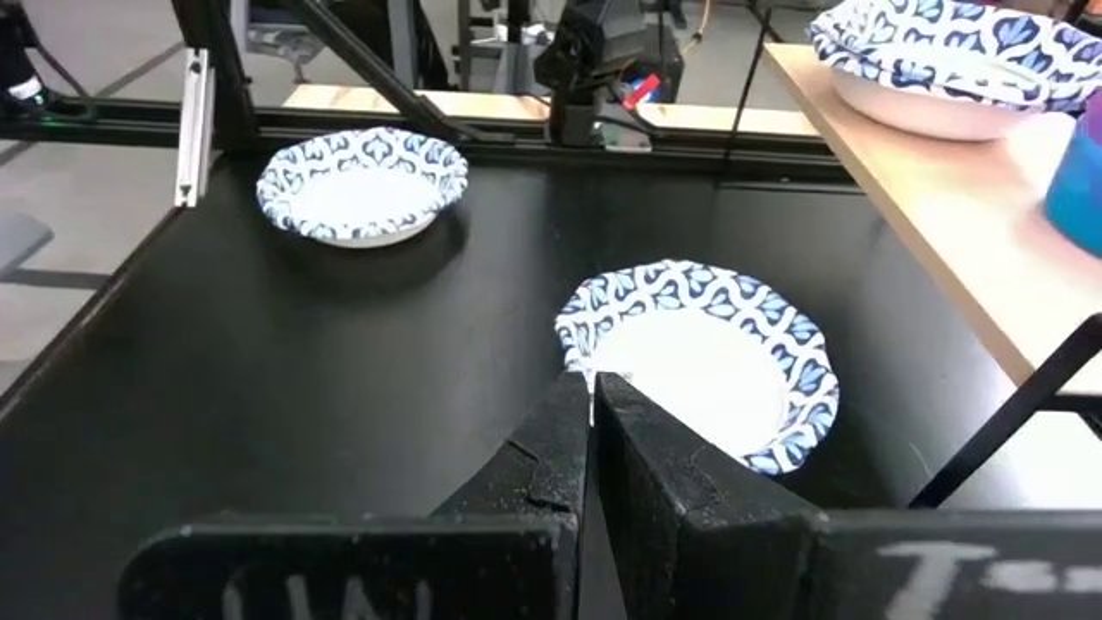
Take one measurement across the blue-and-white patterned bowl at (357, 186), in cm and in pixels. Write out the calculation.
Real size ≈ 17.8 cm
Opposite edges: (257, 187), (465, 187)
Apparent size = 465 - 257 = 208 px
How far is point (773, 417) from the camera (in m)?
0.361
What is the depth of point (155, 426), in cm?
34.4
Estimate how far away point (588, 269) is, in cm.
48.0
